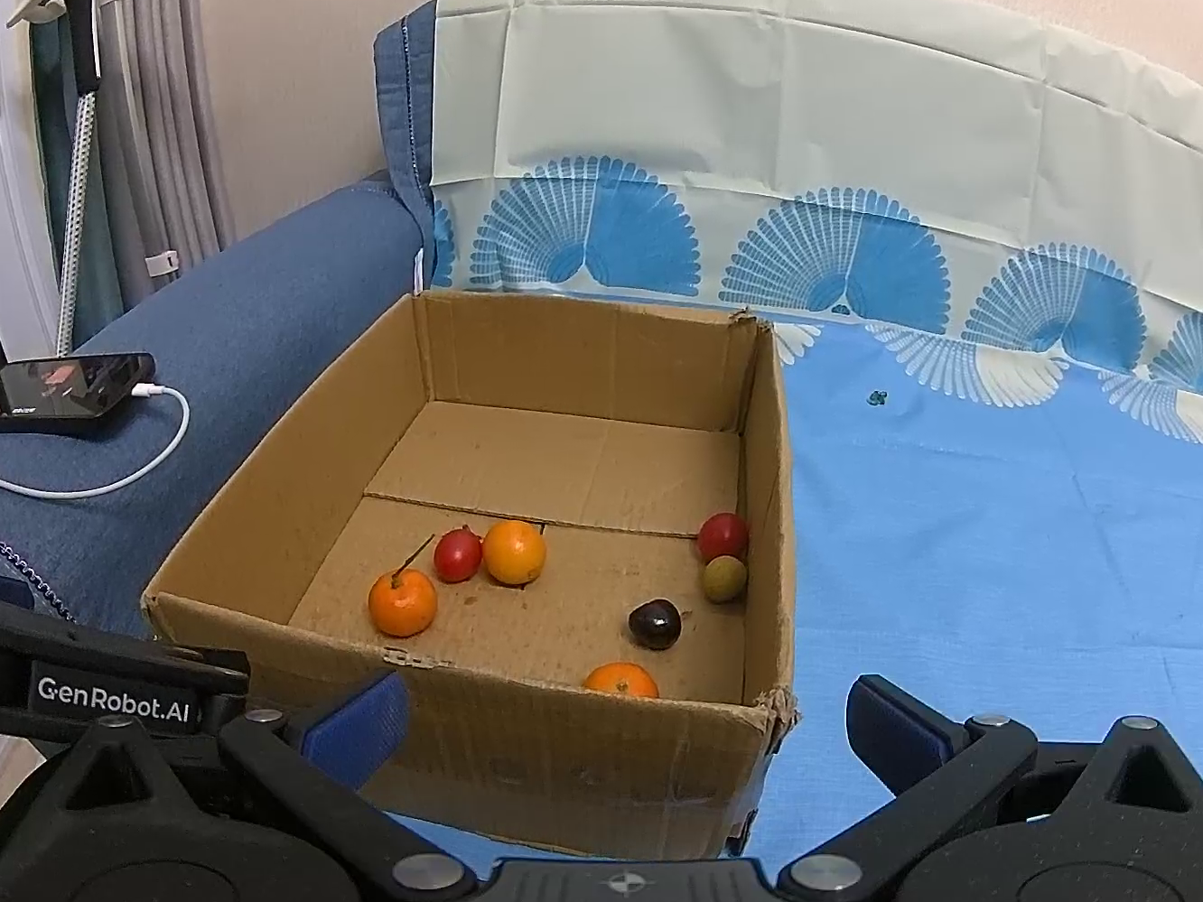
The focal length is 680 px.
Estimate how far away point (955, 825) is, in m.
0.06
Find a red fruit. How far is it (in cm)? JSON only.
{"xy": [723, 531], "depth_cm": 41.8}
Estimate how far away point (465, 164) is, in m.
0.69
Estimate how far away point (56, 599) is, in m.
0.27
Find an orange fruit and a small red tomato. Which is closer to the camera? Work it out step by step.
Orange fruit: at (402, 597), depth ≈ 35.8 cm
Small red tomato: at (457, 552), depth ≈ 40.2 cm
Depths: 35.8 < 40.2
Closer to the camera: orange fruit
